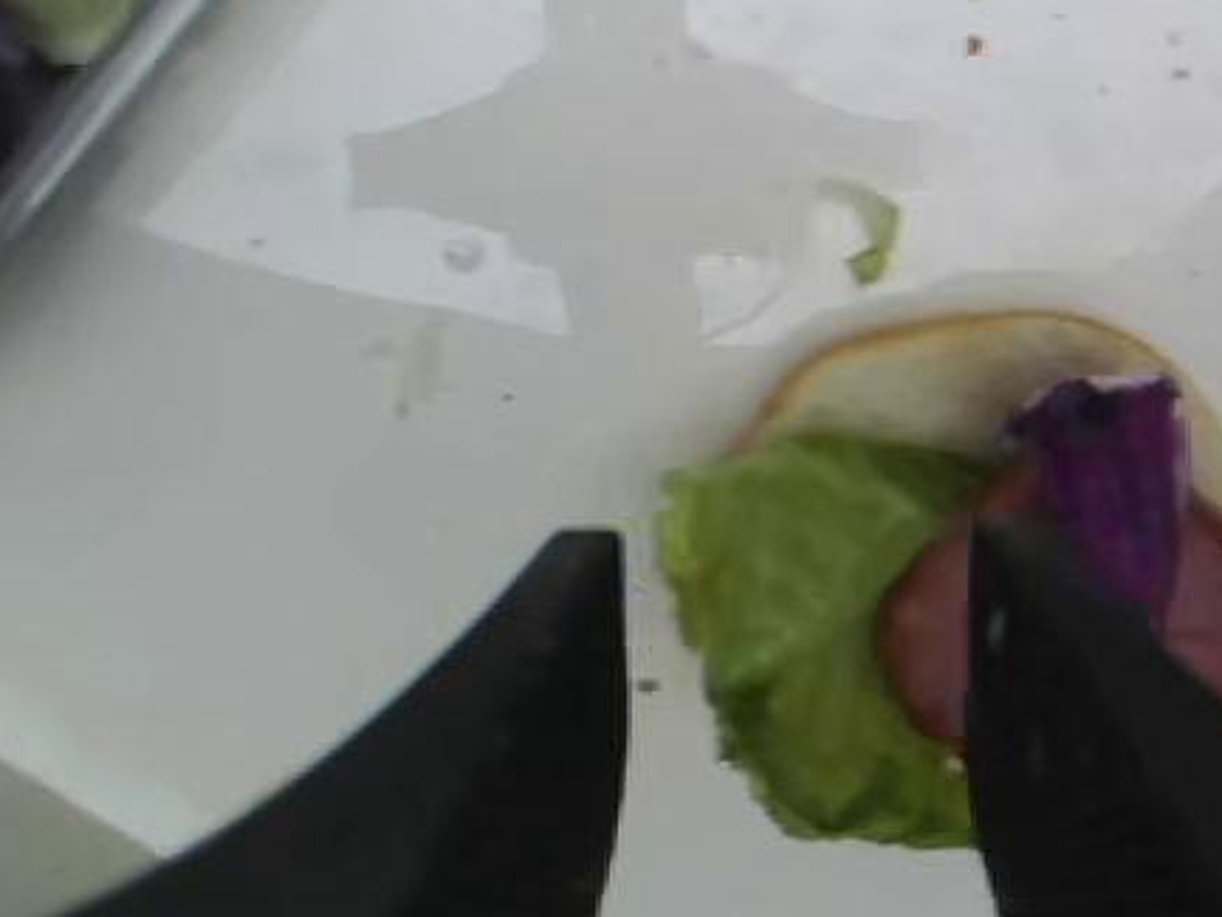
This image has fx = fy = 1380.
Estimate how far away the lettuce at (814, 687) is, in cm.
19.3
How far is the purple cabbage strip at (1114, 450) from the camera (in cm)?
20.3
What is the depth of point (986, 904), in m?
0.263
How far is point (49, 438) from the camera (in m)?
0.215
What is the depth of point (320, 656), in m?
0.231
